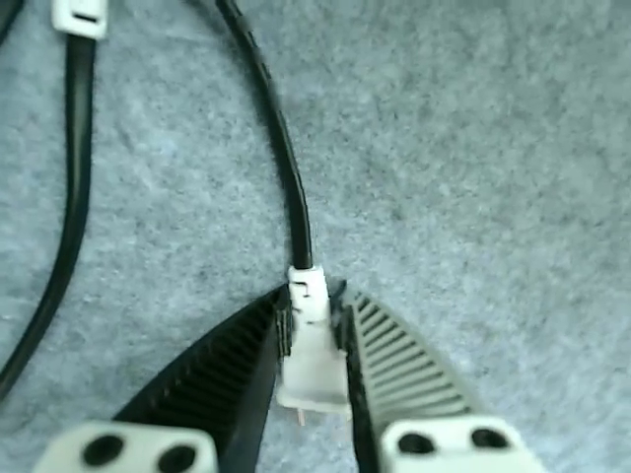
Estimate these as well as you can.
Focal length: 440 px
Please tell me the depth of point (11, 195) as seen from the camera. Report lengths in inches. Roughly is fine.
4 inches
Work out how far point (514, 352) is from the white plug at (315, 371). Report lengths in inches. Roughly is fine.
3 inches
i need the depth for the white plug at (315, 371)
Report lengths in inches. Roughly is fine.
5 inches
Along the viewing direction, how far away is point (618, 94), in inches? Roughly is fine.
5 inches
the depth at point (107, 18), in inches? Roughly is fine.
4 inches
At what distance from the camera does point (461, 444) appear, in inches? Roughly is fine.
3 inches
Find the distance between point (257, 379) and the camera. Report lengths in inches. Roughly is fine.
4 inches
